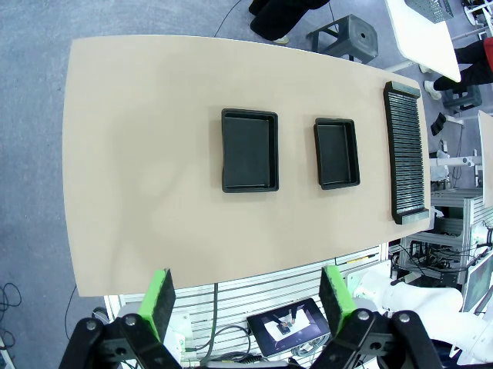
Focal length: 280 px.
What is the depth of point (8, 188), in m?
1.101
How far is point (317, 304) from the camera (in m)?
0.904
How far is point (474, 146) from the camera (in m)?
2.673
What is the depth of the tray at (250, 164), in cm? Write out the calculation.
Real size ~ 19.0 cm
Edge pixels: (249, 110), (250, 191)
Size in the image = sqrt((250 - 249)**2 + (191 - 110)**2) = 81 px
Distance = focal length * real size / size in the image = 280 * 19.0 / 81 = 65.7 cm
